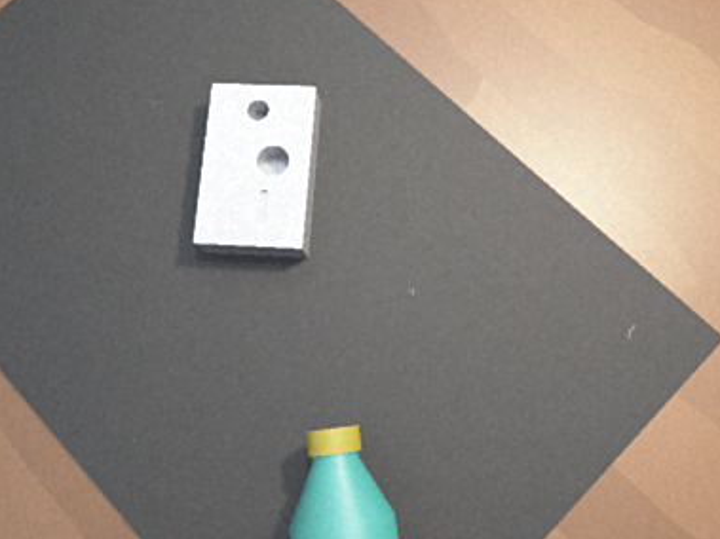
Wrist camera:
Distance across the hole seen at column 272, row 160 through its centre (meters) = 0.021
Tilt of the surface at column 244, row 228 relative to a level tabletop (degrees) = 0
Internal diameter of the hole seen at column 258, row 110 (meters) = 0.015
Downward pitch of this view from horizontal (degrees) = 79
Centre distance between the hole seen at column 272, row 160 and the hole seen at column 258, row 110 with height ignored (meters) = 0.035
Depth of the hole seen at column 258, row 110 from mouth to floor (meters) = 0.020
